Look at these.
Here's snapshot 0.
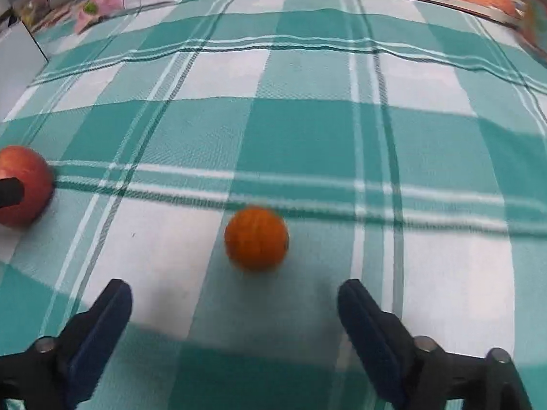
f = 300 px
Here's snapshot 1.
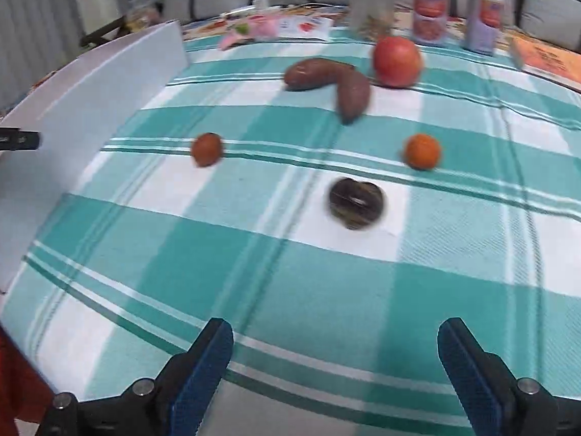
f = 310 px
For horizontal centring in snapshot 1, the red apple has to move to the left.
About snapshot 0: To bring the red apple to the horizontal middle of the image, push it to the right.
